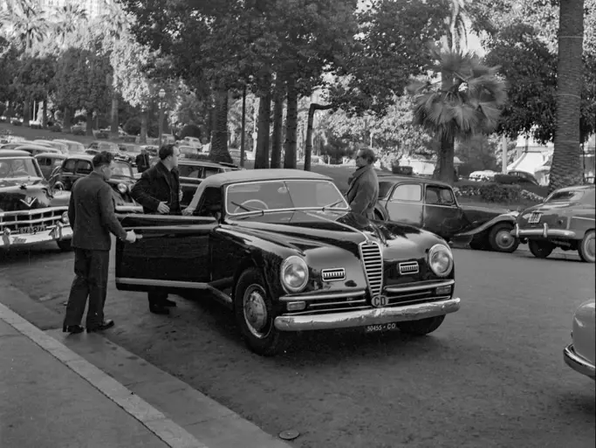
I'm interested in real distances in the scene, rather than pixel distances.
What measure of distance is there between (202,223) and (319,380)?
7.57 feet

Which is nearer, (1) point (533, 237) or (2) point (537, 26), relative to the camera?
(1) point (533, 237)

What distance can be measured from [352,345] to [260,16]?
24.7 metres

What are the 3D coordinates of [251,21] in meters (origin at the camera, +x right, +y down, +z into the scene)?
(-1.73, -7.58, 28.97)

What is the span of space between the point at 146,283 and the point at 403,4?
25583 millimetres

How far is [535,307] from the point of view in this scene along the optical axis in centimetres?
915

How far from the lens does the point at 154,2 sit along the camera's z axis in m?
32.2

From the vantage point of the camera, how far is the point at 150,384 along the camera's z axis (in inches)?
240

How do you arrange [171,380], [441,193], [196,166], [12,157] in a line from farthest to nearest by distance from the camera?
[196,166] → [441,193] → [12,157] → [171,380]

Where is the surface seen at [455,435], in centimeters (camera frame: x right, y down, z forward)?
(101, 136, 498)

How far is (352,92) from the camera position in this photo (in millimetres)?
31953

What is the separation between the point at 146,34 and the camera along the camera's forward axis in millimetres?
32969

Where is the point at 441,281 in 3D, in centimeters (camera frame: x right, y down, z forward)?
(129, 52, 698)

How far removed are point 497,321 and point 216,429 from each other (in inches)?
164

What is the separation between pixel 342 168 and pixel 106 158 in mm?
56764

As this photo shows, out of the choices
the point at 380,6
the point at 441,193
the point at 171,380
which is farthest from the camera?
the point at 380,6

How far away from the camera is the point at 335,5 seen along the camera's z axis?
2952 centimetres

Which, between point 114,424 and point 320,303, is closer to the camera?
point 114,424

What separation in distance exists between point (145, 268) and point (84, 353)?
123cm

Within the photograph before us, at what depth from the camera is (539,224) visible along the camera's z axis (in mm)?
14836

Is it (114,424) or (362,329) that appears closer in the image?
(114,424)

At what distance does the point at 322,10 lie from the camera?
96.4ft

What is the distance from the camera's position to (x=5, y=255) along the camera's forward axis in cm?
1356
